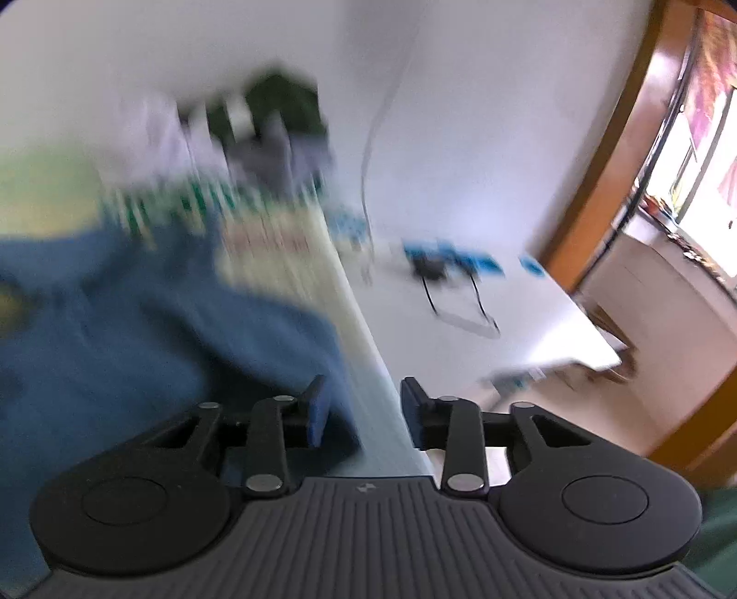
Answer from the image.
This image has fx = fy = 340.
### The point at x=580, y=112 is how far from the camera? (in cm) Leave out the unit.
74.3

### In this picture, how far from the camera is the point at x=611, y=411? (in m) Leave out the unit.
1.567

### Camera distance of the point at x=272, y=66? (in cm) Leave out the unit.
48.8

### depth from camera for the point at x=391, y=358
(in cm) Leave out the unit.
48.0

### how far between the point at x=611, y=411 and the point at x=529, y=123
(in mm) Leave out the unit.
1709

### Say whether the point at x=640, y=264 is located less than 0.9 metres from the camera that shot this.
no

